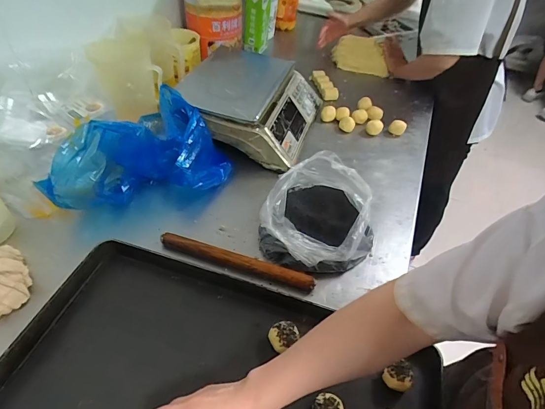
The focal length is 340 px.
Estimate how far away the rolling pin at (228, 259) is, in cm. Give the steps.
Edges: (160, 237), (315, 285)
Real size ≈ 29.8 cm
Size in pixels = √((315 - 160)² + (285 - 237)²) = 162 px
Depth = focal length · real size / size in pixels = 340 · 29.8 / 162 = 62.5 cm
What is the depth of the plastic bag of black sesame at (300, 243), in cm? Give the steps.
Edges: (321, 150), (321, 272)
Real size ≈ 24.3 cm
Size in pixels = 272 - 150 = 122 px
Depth = focal length · real size / size in pixels = 340 · 24.3 / 122 = 67.7 cm
